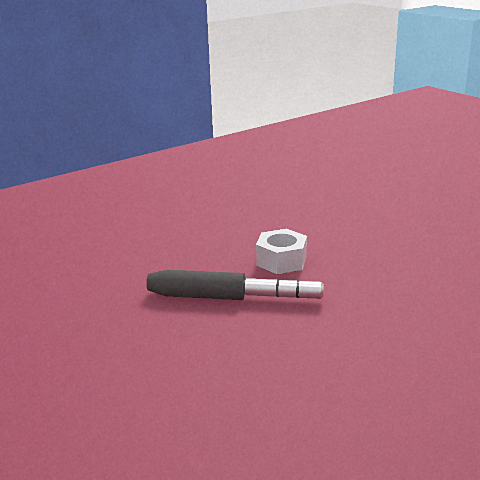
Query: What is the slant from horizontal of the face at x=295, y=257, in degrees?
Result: 90 deg
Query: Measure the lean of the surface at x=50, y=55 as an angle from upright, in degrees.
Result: 0 deg
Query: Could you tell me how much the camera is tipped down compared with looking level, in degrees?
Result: 27 deg
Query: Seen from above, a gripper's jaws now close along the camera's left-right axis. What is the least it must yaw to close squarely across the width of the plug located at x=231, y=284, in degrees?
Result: 81 deg
